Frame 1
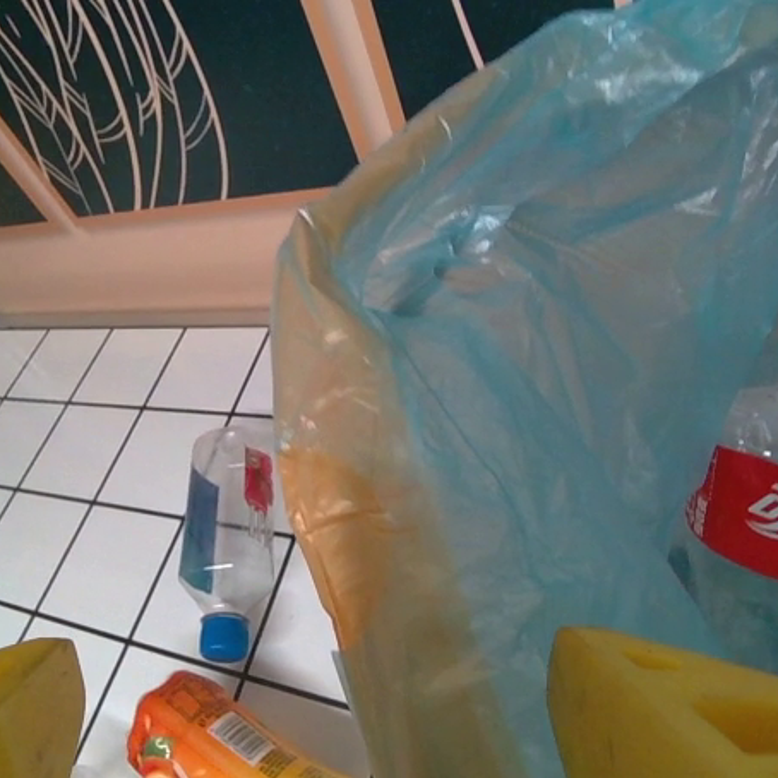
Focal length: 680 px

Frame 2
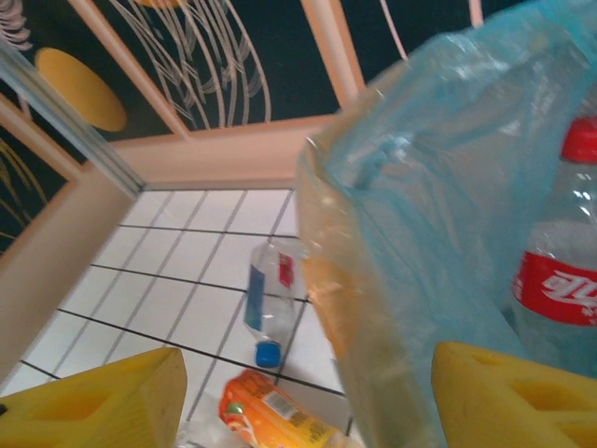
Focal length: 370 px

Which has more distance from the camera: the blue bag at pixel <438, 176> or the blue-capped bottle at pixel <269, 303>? blue-capped bottle
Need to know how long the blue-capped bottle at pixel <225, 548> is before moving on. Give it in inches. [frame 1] 6.7
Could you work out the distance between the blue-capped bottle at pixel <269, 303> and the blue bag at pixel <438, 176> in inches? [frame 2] 12.3
